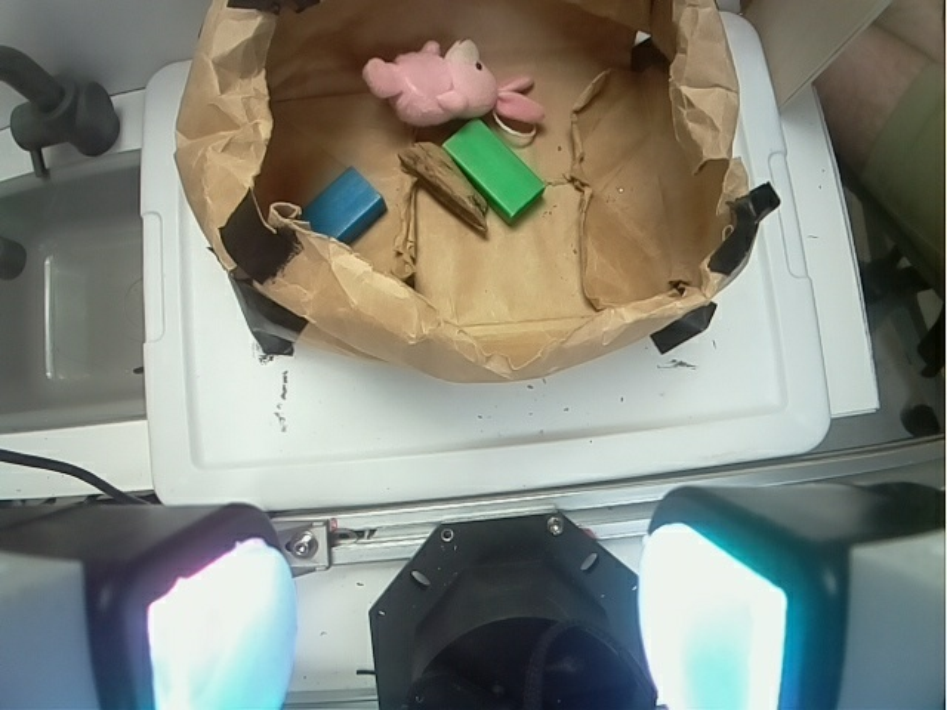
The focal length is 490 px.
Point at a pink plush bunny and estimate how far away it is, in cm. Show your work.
Position in the image: (432, 89)
Edge pixels: (452, 46), (454, 117)
Size in pixels = √((454 - 452)² + (117 - 46)²) = 71 px
True size ≈ 4.2 cm
Distance = focal length × true size / size in pixels = 490 × 4.2 / 71 = 29.0 cm
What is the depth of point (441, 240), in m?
0.311
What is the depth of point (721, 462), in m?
0.293
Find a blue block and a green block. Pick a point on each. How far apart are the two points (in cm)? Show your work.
Blue block: pixel (346, 207), depth ≈ 29.5 cm
Green block: pixel (497, 173), depth ≈ 30.0 cm
Gap across the image ≈ 9.5 cm
Depth gap = 30.0 - 29.5 = 0.5 cm
Distance = √(gap across the image² + depth gap²) = √(9.5² + 0.5²) = 9.5 cm
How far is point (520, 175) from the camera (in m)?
0.300
